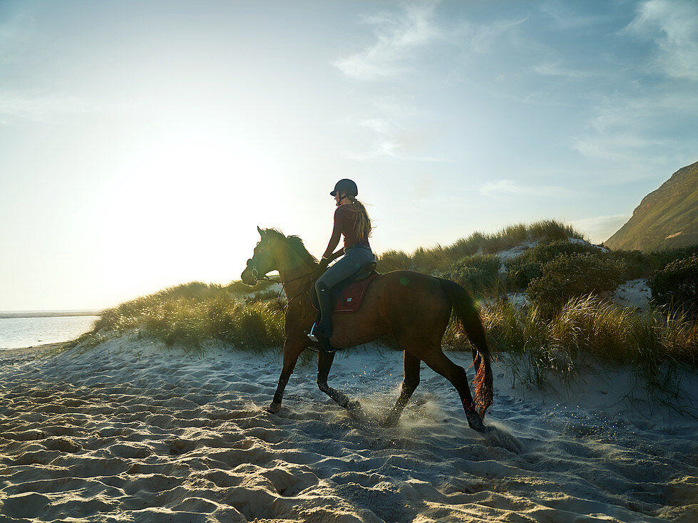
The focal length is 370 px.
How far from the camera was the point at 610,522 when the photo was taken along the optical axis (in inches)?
83.8

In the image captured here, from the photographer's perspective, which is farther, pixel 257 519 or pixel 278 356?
pixel 278 356

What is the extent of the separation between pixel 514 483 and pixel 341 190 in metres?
3.47

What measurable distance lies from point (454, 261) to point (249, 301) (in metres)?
7.65

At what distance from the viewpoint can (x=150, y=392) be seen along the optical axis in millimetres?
5996

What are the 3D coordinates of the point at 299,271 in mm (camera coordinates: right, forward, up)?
(-668, 5033, -134)

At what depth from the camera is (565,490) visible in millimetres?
2637

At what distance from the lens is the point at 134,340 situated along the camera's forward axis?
1014 cm

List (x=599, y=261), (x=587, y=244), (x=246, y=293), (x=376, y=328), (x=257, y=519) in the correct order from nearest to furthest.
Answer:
(x=257, y=519)
(x=376, y=328)
(x=599, y=261)
(x=587, y=244)
(x=246, y=293)

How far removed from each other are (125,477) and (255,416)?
5.69ft

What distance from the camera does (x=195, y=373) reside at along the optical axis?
22.6 ft

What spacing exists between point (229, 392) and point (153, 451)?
2217mm

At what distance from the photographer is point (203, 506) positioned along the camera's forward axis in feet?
8.04

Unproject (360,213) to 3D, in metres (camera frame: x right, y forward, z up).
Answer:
(0.13, 4.54, 0.58)

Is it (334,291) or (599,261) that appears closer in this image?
(334,291)

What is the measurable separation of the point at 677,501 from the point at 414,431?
2075 millimetres

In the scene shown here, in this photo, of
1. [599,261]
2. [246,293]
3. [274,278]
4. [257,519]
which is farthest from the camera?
[246,293]

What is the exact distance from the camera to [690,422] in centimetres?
399

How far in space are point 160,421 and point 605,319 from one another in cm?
611

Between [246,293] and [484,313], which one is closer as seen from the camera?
[484,313]

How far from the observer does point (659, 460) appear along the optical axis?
3.18 metres

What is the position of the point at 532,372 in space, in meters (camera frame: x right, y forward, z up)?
(2.61, 5.40, -1.59)

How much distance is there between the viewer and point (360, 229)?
14.9ft
